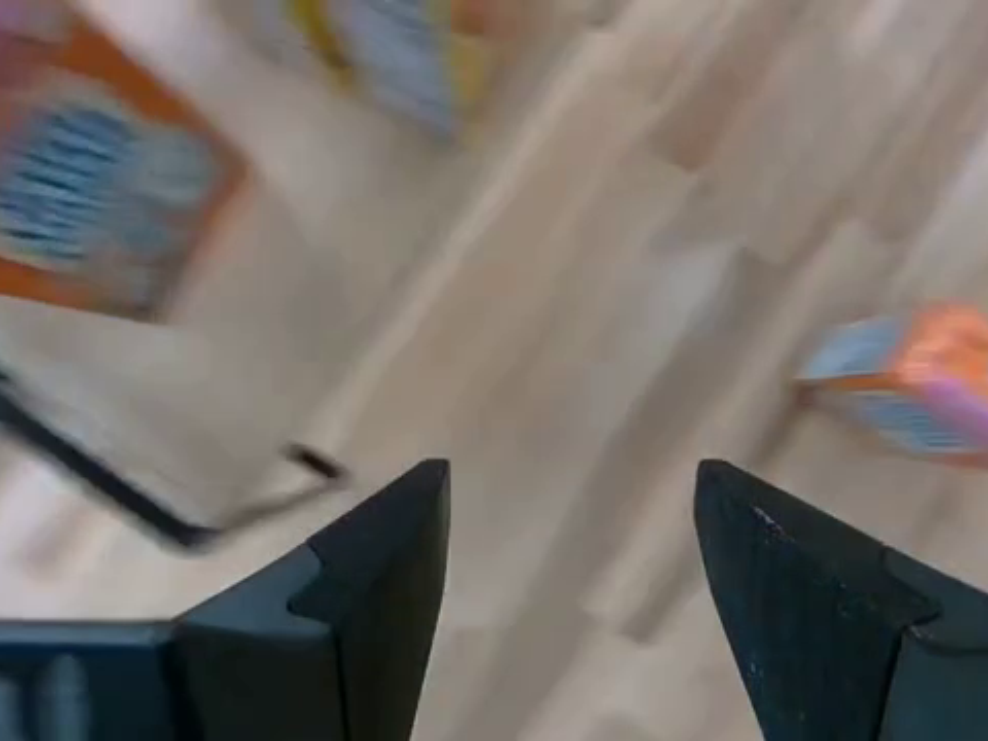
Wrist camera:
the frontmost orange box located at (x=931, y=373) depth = 27.3 cm
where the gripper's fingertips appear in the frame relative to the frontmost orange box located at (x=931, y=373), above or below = below
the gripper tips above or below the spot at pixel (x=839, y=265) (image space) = below
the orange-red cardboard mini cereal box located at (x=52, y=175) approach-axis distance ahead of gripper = 8.0 cm
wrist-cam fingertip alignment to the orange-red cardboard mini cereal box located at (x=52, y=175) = left by 13.1 cm / up by 4.6 cm
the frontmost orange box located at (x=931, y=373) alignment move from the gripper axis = right by 15.9 cm / down by 3.7 cm
